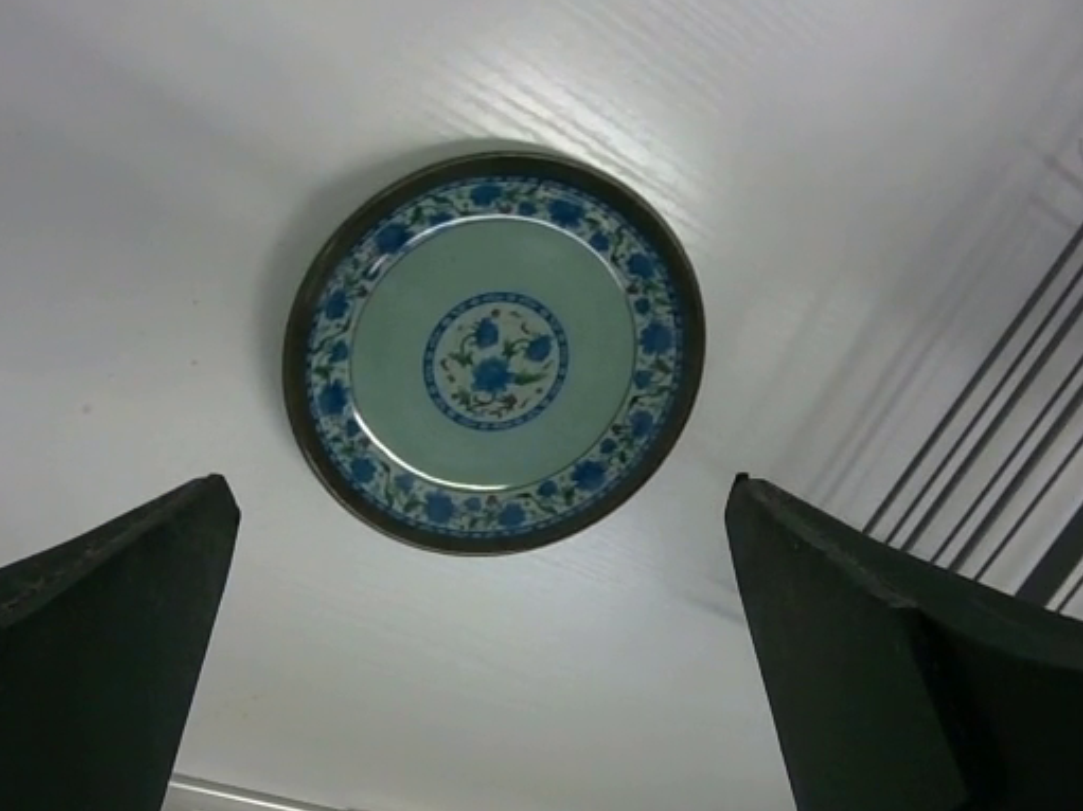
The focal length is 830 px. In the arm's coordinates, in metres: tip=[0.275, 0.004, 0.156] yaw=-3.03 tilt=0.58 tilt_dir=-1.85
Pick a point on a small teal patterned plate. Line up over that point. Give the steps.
Small teal patterned plate: at (494, 335)
Going straight down, the gripper lands at: (386, 306)
Error right in the image ≈ 0.038 m
Error up in the image ≈ -0.013 m
Image right, in the arm's axes = (cos(yaw), sin(yaw)) = (cos(-3.03), sin(-3.03)) = (-0.994, -0.111)
Image up, in the arm's axes = (-sin(yaw), cos(yaw)) = (0.111, -0.994)
Move = error right · image right + error up · image up = 0.038 · (-0.994, -0.111) + (-0.013) · (0.111, -0.994) = (-0.039, 0.009) m
Goal = tip + move = (0.275, 0.004) + (-0.039, 0.009) = (0.236, 0.013) m
Distance to move = √((-0.039)² + 0.009²) = 0.040 m
Lined up before the move (within 0.02 m)? 0.040 ≥ 0.02, so no
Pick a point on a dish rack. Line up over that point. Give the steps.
Dish rack: at (1045, 479)
Going straight down, the gripper lands at: (386, 306)
Error right in the image ≈ 0.303 m
Error up in the image ≈ -0.102 m
Image right, in the arm's axes = (cos(yaw), sin(yaw)) = (cos(-3.03), sin(-3.03)) = (-0.994, -0.111)
Image up, in the arm's axes = (-sin(yaw), cos(yaw)) = (0.111, -0.994)
Move = error right · image right + error up · image up = 0.303 · (-0.994, -0.111) + (-0.102) · (0.111, -0.994) = (-0.313, 0.068) m
Goal = tip + move = (0.275, 0.004) + (-0.313, 0.068) = (-0.038, 0.072) m
Distance to move = √((-0.313)² + 0.068²) = 0.320 m
Lined up before the move (within 0.02 m)? 0.320 ≥ 0.02, so no
